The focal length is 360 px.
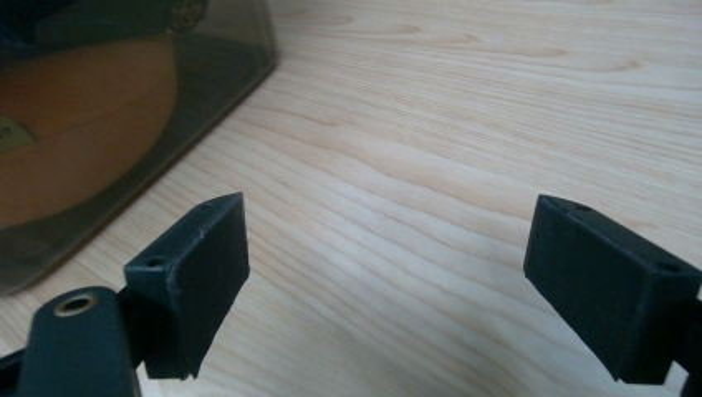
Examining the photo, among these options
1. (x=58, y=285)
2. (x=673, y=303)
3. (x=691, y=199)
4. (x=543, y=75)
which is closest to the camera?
(x=673, y=303)

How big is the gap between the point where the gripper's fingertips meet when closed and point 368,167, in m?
0.056

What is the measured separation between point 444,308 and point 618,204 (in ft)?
0.257

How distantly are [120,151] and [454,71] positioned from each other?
0.171 metres

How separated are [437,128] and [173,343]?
144 mm

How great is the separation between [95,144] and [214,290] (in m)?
0.118

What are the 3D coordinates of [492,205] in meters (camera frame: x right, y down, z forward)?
(0.056, 0.003, 0.143)

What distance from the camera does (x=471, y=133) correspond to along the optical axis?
167 mm

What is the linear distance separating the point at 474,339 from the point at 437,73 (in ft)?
0.462

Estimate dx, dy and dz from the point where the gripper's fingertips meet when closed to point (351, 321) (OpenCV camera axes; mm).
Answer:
(-8, 36, 12)

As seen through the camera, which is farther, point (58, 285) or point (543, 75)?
point (543, 75)

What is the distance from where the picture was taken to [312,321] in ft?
0.417

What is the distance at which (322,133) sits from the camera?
183mm

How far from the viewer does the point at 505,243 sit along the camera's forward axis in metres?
0.133

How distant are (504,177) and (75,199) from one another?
0.183 metres

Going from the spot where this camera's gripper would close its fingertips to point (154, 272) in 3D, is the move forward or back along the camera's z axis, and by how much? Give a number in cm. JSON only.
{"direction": "back", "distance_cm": 5.2}

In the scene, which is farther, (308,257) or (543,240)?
(308,257)

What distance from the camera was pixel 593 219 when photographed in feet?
0.258

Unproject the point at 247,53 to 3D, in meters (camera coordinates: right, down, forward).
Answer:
(-0.058, -0.081, 0.201)

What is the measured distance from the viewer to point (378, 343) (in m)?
0.119

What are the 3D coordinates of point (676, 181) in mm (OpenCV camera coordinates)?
(124, -6, 136)

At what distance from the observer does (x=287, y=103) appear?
0.203m

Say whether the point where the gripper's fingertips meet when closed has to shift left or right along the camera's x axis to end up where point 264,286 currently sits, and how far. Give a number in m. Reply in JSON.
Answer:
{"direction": "left", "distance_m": 0.042}

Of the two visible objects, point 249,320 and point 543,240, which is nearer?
point 543,240

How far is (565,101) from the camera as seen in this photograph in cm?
17.0

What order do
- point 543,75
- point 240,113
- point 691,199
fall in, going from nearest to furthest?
point 691,199
point 543,75
point 240,113

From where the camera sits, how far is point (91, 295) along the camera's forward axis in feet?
0.199
